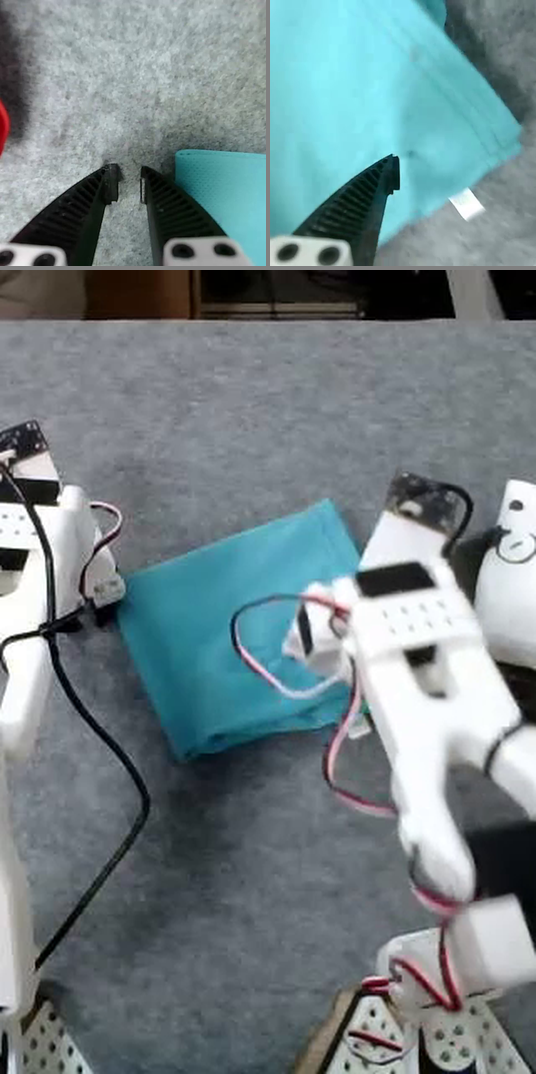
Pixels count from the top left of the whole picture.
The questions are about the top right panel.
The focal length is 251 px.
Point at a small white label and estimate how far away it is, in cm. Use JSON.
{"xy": [467, 204], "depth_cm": 15.6}
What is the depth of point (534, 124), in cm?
13.4
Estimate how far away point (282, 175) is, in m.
0.170
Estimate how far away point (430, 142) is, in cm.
13.8
